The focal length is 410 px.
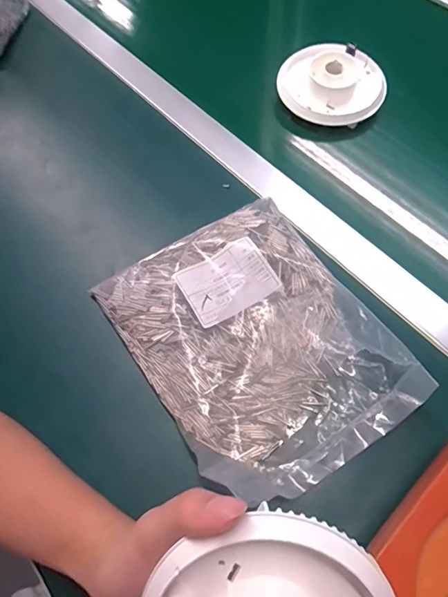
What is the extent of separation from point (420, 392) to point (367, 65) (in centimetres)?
41.4

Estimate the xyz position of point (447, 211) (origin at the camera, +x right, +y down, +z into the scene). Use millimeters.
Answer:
(236, -92, 435)

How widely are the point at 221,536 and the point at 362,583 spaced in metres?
0.073

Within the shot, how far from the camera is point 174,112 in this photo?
1.250 m

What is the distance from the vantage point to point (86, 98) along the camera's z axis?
56.1 centimetres

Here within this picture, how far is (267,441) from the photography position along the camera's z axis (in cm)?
32.4

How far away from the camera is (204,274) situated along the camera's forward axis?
14.52 inches

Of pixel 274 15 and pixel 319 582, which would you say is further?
pixel 274 15

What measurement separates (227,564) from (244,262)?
233mm

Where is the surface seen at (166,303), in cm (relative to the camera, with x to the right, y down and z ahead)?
(-5.1, 0.5, 36.6)

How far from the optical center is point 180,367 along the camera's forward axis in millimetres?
344

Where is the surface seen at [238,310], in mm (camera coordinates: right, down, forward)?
(12, 10, 355)

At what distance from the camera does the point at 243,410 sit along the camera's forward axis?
0.333m

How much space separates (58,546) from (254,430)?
153mm

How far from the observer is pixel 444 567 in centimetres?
23.7

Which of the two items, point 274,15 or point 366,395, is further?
point 274,15

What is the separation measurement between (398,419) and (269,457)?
104 mm

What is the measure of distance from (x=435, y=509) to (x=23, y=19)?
2.734ft

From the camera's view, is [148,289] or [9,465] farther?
[148,289]

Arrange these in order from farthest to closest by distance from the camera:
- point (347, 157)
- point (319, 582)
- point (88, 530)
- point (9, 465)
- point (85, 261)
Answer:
point (85, 261) → point (347, 157) → point (9, 465) → point (88, 530) → point (319, 582)

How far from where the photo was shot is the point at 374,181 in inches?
17.76

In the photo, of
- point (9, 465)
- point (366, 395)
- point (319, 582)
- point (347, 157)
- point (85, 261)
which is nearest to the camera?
point (319, 582)

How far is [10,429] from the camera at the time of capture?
0.296 meters
